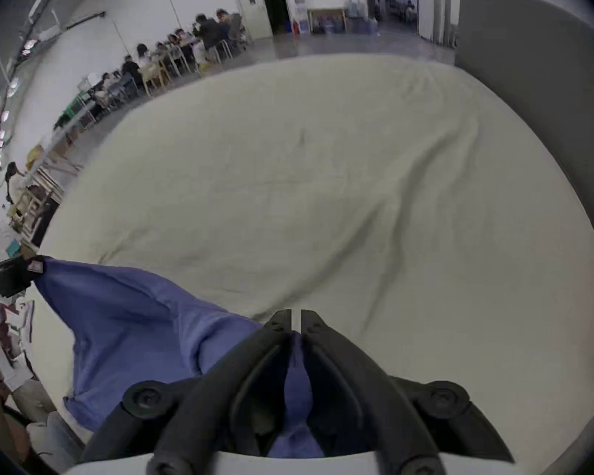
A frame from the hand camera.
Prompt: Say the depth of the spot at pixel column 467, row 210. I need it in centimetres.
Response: 24.5 cm

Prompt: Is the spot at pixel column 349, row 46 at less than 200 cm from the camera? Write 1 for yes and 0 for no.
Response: 0

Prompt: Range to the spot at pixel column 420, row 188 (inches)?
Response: 10.9 in

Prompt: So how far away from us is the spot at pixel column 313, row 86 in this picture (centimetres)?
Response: 50.2 cm

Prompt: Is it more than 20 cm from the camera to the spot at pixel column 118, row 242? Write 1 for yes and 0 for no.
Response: 1

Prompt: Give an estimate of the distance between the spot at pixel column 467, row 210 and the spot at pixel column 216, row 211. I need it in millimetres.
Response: 389 mm

